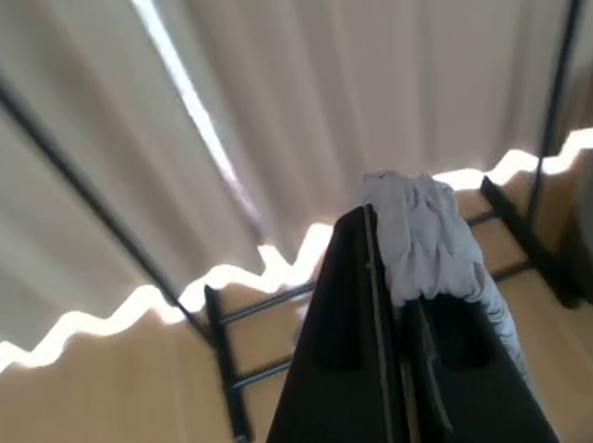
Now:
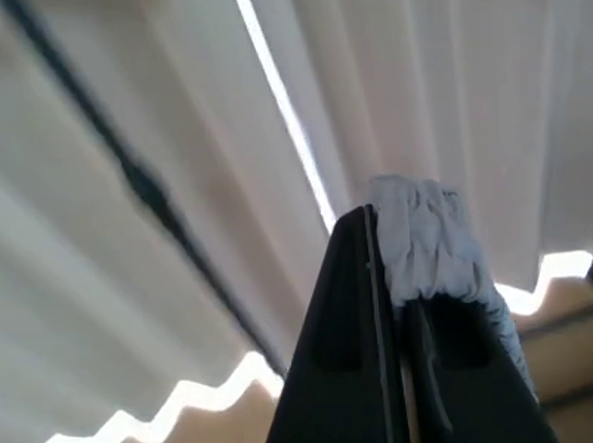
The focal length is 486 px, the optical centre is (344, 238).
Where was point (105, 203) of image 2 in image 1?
out of view
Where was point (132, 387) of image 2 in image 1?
[7, 310]
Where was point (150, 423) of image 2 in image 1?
[36, 353]
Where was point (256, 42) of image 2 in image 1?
out of view
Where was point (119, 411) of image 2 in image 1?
out of view
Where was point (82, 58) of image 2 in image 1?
out of view
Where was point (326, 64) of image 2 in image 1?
out of view
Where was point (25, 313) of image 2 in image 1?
out of view
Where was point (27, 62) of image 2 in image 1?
out of view
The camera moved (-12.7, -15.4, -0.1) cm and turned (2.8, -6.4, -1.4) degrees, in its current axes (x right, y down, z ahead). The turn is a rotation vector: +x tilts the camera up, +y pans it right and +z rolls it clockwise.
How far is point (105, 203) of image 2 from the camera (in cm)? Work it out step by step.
Same point in image 1: out of view, so can't triangulate
Depth by eye ~ 72.3 cm
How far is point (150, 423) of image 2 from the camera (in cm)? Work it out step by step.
Same point in image 1: (36, 353)
Lens distortion: small
Without the rotation = (36, 353) rotated by (-2.8, 6.4, 1.4) degrees = (101, 364)
Disparity in y = 364 - 423 = -59 px
Pixels from centre = 364 - 238 = 126 px
Depth = (focal length * move down - pixels from centre * move ahead) / disparity = (486 * (-15.4) - 126 * (-0.1)) / (-59) = (-7484.4 - (-12.6)) / (-59) = -7471.8 / (-59) = 126.6 cm
